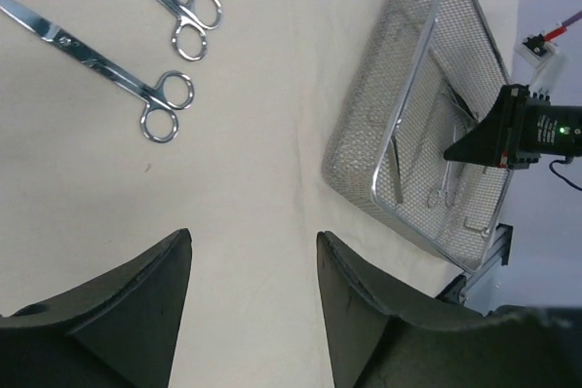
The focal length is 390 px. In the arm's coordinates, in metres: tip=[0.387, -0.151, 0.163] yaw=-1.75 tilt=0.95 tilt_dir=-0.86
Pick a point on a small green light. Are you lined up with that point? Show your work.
Small green light: pixel (562, 130)
Going straight down, the gripper lands at: (122, 185)
Gap right in the picture ≈ 0.424 m
Gap up in the picture ≈ 0.033 m
Picture right, in the arm's axes = (cos(yaw), sin(yaw)) = (cos(-1.75), sin(-1.75)) = (-0.178, -0.984)
Picture up, in the arm's axes = (-sin(yaw), cos(yaw)) = (0.984, -0.178)
Move = gap right · picture right + gap up · picture up = 0.424 · (-0.178, -0.984) + 0.033 · (0.984, -0.178) = (-0.043, -0.423) m
Target = tip + move = (0.387, -0.151) + (-0.043, -0.423) = (0.344, -0.574) m
Distance to move = √((-0.043)² + (-0.423)²) = 0.425 m
Lined up (within 0.02 m)? 0.425 ≥ 0.02, so no
